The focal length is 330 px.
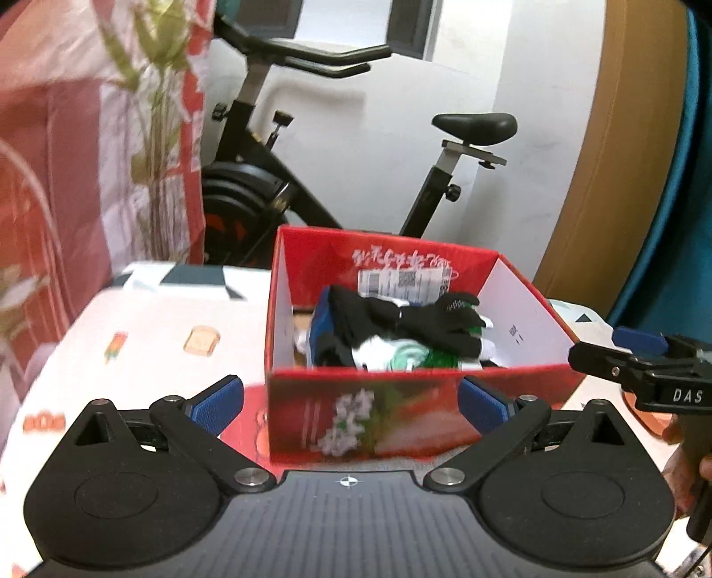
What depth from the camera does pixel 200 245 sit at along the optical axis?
78.2 centimetres

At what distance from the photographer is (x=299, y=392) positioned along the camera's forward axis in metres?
0.21

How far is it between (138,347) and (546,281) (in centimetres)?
85.0

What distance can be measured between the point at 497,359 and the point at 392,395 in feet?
0.79

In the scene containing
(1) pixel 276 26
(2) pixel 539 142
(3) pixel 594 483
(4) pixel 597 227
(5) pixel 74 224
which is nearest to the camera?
(3) pixel 594 483

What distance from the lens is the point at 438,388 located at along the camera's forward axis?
0.23m

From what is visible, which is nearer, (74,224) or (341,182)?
(74,224)

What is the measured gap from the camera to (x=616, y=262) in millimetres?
687

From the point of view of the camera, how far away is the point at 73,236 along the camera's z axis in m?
0.32

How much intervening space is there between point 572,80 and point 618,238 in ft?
1.40

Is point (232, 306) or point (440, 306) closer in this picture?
point (440, 306)

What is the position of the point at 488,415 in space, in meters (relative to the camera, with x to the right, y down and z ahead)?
(0.049, 0.041, 0.105)

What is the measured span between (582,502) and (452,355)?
0.32 metres

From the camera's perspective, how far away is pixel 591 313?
622mm

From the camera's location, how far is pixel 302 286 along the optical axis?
418mm

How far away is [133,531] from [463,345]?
0.35 meters

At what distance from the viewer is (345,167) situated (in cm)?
110.4

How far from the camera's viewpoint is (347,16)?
89.2 cm

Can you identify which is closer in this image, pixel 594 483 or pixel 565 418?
pixel 594 483

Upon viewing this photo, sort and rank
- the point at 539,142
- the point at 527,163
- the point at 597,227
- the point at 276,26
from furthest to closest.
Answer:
the point at 276,26 > the point at 527,163 > the point at 539,142 > the point at 597,227

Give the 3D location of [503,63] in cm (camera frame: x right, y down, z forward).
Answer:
(55.4, -85.3, 88.6)

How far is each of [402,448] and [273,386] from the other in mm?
140

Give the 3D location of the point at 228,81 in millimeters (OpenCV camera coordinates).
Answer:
(-407, -728, 886)
